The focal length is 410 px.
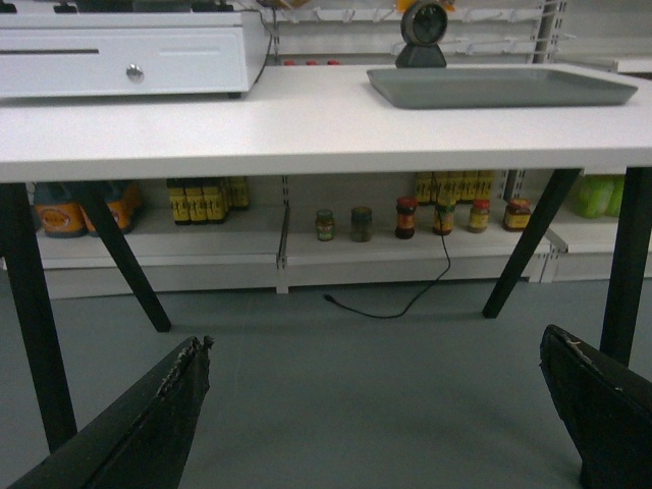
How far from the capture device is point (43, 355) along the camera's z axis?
662mm

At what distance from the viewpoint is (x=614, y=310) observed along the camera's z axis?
746 mm

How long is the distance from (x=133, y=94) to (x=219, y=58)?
0.13 meters

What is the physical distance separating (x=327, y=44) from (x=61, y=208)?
1.04m

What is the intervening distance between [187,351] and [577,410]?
85mm

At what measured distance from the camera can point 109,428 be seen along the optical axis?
0.07 meters

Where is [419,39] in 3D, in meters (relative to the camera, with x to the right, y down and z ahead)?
(0.174, -0.429, 0.819)

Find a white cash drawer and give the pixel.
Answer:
(123, 56)

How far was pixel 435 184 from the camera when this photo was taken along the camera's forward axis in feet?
5.28

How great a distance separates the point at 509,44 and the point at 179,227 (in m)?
1.33

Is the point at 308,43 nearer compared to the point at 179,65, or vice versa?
the point at 179,65

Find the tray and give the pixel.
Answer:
(499, 86)

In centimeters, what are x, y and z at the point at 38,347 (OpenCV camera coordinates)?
(-47.2, 15.4, 65.7)

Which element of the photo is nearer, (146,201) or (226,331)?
(226,331)

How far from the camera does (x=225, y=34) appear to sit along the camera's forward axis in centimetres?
53.1

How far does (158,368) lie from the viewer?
86 millimetres

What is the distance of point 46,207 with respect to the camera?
4.455 feet

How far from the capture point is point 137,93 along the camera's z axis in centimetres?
55.1
